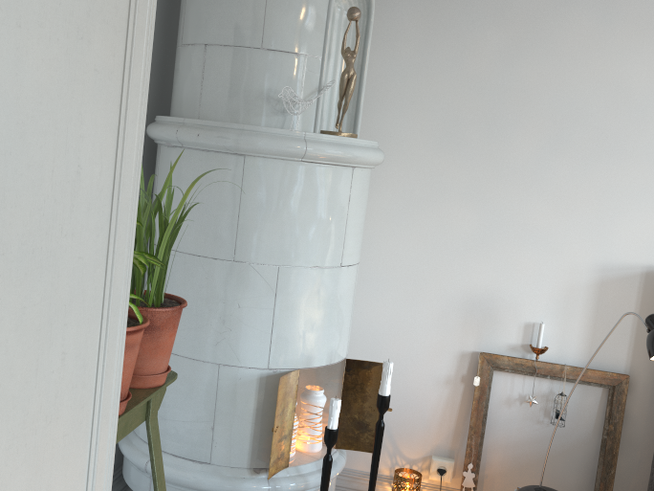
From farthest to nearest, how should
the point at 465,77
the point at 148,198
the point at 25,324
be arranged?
the point at 465,77, the point at 148,198, the point at 25,324

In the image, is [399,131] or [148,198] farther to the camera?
[399,131]

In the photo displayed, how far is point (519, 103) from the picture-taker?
3.07 metres

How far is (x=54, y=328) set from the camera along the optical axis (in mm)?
760

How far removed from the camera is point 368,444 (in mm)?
2844

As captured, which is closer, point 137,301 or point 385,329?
point 137,301

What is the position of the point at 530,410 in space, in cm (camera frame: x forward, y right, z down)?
(316, 75, 61)

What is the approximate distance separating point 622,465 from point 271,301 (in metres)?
1.53

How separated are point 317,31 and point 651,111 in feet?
4.16

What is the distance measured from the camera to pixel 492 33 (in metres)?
3.06

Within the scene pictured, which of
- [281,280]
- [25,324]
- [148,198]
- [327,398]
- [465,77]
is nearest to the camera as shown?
[25,324]

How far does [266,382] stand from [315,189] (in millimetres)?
596

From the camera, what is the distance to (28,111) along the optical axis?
0.66 metres

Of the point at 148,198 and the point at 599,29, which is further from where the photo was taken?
the point at 599,29

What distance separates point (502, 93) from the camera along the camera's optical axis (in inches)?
121

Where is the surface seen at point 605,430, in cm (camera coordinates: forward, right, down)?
(308, 100, 66)

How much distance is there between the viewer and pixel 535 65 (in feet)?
9.99

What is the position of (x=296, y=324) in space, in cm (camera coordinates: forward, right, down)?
(256, -9, 24)

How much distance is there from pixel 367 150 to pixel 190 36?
642 mm

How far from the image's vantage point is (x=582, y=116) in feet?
9.96

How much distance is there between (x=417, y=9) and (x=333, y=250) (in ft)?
3.44

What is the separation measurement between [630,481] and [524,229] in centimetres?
100

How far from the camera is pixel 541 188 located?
3.08 metres
